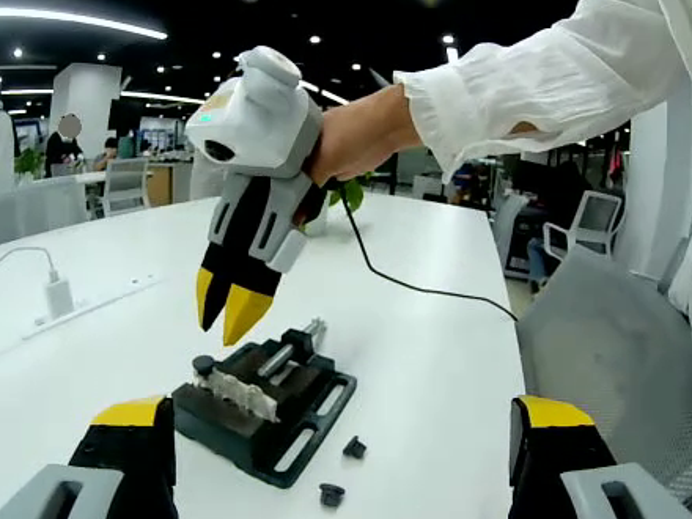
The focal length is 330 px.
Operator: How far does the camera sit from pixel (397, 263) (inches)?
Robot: 28.9in
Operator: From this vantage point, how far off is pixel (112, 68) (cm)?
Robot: 396.4cm
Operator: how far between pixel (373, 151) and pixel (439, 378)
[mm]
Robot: 256mm
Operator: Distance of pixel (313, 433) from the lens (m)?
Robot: 0.252m
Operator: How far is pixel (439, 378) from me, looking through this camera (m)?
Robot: 0.349m
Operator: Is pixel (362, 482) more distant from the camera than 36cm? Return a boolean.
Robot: false
